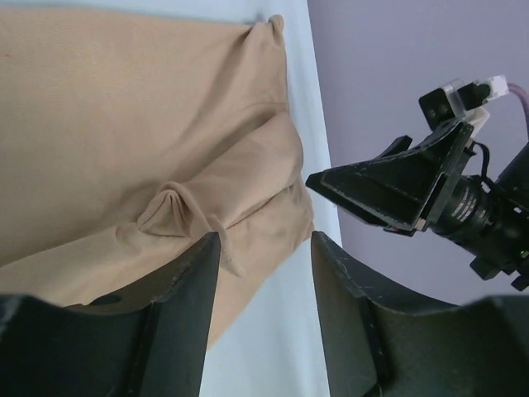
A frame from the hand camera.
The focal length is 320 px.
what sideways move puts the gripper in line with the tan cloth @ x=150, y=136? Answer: 6.5cm to the left
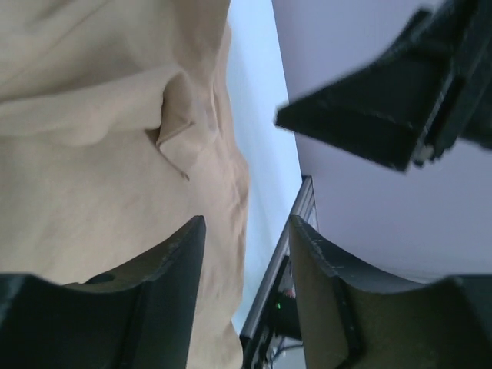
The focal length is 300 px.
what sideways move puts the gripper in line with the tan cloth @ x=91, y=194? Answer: 9.6cm to the left
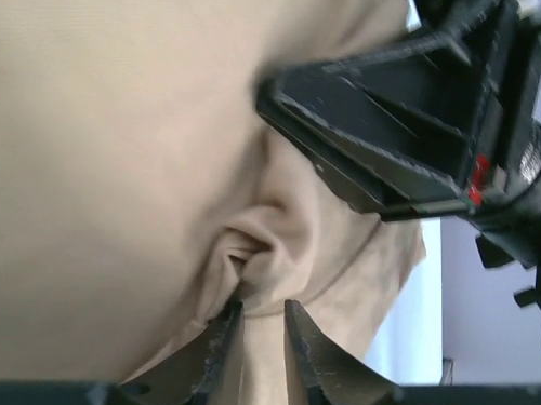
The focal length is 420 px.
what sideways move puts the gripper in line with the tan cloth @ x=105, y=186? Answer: 3.5cm to the left
